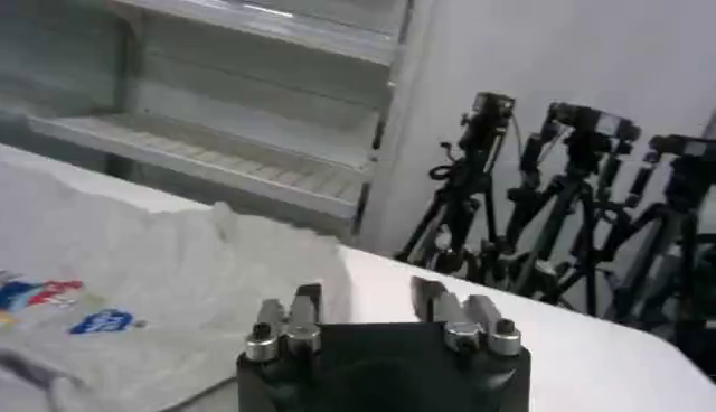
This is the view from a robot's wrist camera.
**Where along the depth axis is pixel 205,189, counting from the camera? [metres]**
It's about 1.312 metres away.

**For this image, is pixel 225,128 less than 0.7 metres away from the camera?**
no

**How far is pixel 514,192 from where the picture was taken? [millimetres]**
Pixel 514,192 sits about 918 millimetres away.

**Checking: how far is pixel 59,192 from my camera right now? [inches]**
Roughly 18.0 inches.

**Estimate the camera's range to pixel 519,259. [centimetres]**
That's 102.2 centimetres.

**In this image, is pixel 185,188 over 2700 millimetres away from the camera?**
no

